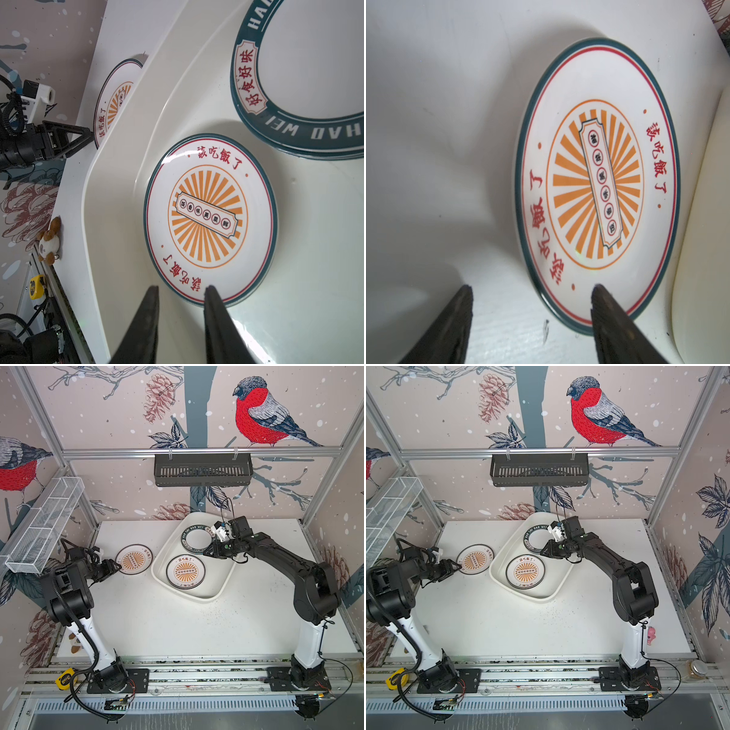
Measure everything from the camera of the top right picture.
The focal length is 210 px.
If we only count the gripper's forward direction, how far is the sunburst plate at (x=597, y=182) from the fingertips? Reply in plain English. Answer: Along the gripper's pointing direction, the sunburst plate at (x=597, y=182) lies ahead of the fingertips by 7 cm.
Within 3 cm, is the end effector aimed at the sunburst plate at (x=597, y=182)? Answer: no
